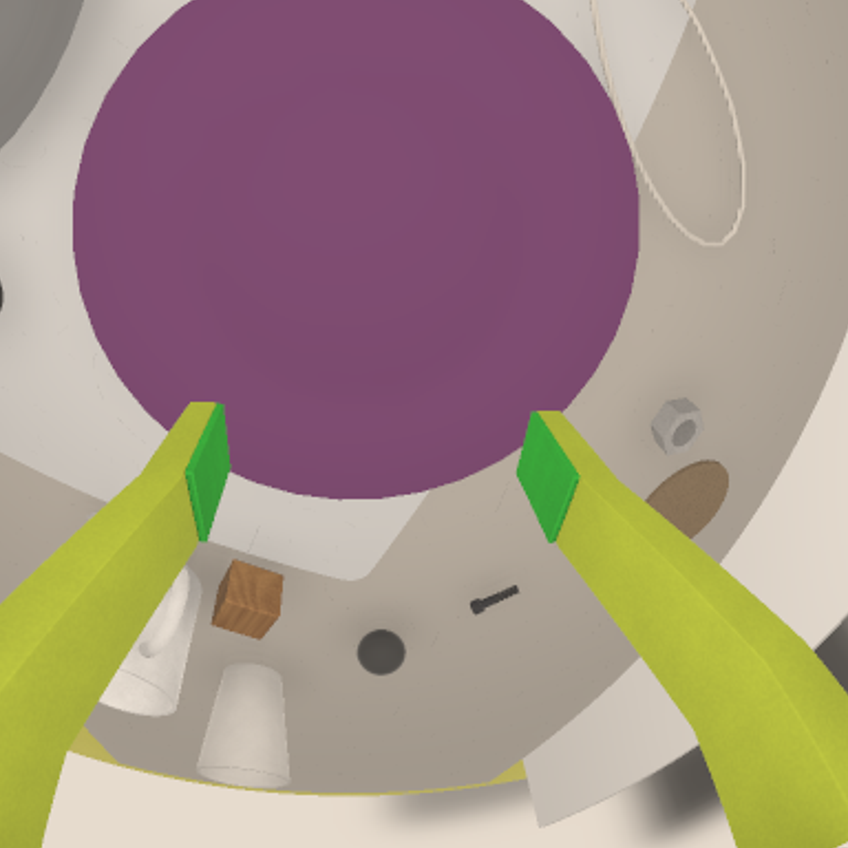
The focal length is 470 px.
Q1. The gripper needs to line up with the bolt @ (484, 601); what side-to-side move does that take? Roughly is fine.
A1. 10cm right

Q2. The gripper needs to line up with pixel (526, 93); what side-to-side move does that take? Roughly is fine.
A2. 7cm right

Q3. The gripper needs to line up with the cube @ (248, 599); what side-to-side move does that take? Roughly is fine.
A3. 7cm left

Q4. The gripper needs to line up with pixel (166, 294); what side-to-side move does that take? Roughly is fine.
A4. 9cm left

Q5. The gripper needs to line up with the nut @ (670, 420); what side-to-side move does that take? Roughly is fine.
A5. 19cm right

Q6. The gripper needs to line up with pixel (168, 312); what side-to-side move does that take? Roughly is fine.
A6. 9cm left

